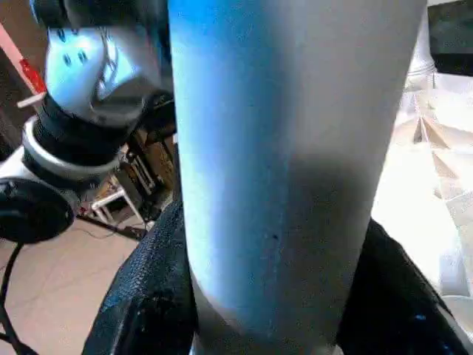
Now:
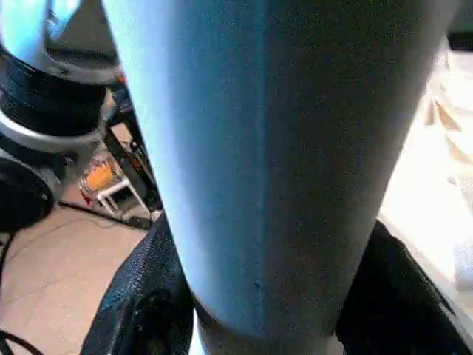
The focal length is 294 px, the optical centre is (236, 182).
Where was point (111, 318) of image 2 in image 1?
on the gripper
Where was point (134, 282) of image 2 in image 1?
on the gripper
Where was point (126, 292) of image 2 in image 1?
on the gripper
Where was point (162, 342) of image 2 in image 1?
on the gripper
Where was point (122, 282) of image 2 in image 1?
on the gripper
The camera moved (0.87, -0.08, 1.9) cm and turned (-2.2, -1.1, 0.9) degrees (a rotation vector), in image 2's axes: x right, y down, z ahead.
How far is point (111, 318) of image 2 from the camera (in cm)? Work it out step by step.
Same point in image 1: it moves with the camera, so can't triangulate
Depth by eye ≈ 6.1 cm
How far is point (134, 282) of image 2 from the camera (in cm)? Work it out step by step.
Same point in image 1: it moves with the camera, so can't triangulate
Depth by eye ≈ 6.6 cm
